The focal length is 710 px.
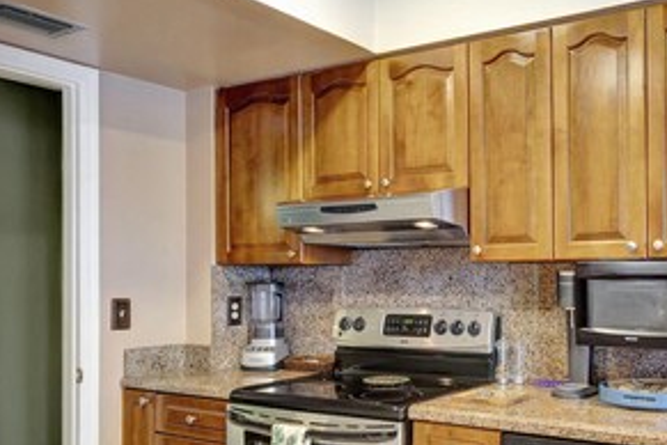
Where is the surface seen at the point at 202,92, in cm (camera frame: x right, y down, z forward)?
(-55, -58, 343)

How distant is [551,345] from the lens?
2.54m

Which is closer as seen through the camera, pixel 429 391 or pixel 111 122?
pixel 429 391

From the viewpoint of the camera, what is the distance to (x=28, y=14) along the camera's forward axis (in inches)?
103

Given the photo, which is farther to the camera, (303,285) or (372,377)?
(303,285)

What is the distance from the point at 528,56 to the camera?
2.35 metres

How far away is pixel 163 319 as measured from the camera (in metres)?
3.35

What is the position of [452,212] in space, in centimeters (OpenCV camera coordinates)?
(42, -4, 246)

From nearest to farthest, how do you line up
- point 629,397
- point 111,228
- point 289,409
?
1. point 629,397
2. point 289,409
3. point 111,228

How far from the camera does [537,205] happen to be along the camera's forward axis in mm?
2294

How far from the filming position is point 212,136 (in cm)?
339

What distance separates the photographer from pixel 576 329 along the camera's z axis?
7.57ft

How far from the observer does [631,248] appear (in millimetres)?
2069

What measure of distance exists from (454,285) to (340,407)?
0.78 meters

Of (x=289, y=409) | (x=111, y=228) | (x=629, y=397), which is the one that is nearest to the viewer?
(x=629, y=397)

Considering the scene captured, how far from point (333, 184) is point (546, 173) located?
0.95m

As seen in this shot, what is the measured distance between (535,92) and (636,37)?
374mm

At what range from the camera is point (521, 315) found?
2627mm

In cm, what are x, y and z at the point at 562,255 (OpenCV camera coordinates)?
(76, 11, 224)

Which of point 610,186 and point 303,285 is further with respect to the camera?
point 303,285

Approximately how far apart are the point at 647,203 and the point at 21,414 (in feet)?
12.2

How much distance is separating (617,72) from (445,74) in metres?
0.65

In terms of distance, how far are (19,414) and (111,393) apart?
5.00 ft
